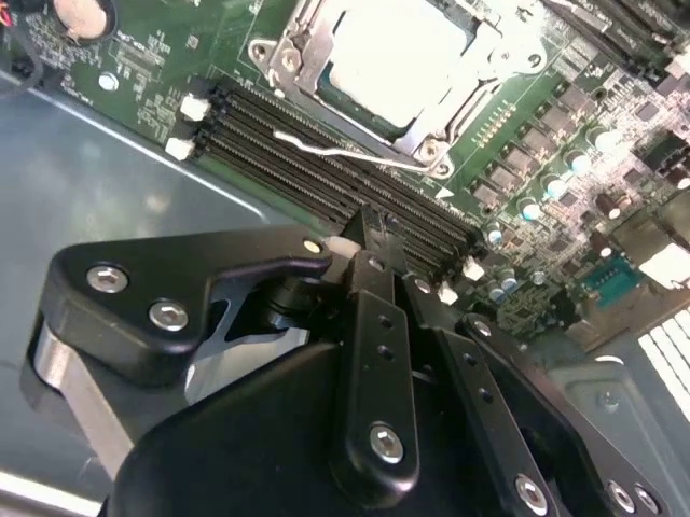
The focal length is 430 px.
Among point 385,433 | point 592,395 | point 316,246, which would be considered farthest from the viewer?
point 592,395

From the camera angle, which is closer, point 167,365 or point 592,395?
point 167,365

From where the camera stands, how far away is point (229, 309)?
9.4 cm

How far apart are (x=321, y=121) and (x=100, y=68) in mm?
97

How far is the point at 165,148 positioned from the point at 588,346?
0.763ft

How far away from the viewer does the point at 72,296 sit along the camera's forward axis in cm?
6.4

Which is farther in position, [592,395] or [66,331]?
[592,395]

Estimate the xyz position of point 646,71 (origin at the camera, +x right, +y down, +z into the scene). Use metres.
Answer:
(0.111, -0.068, 0.155)

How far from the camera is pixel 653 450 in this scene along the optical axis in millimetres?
163

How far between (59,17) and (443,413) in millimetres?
199

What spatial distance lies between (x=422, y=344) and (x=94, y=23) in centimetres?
17.4

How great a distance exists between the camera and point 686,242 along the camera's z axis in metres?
0.180

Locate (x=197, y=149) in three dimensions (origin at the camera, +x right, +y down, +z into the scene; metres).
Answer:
(-0.064, -0.047, 0.187)

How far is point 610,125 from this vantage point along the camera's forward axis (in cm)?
17.9

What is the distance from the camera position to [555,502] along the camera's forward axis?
0.066 metres

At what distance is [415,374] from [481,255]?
0.125 m

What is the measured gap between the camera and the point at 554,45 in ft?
0.534

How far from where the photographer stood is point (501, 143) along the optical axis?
0.187 meters

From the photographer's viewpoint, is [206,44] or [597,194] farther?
[597,194]

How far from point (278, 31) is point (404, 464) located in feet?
0.536

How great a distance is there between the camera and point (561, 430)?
0.299 feet

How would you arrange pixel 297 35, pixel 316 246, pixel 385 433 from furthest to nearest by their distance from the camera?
pixel 297 35 → pixel 316 246 → pixel 385 433

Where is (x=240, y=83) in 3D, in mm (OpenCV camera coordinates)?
(-43, -74, 181)
